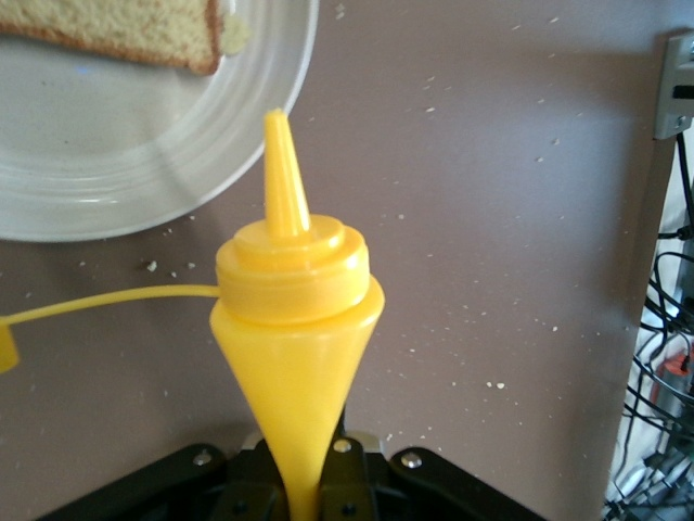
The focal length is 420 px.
Locate the bottle and estimate the distance from the camera (cm). If something is missing from the image, reply N/A.
(295, 315), 10.5 centimeters
Can you tell how far the slice at pixel (119, 27) is from the camera? If something is missing from the image, reply N/A.
15.6 centimeters
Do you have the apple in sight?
no
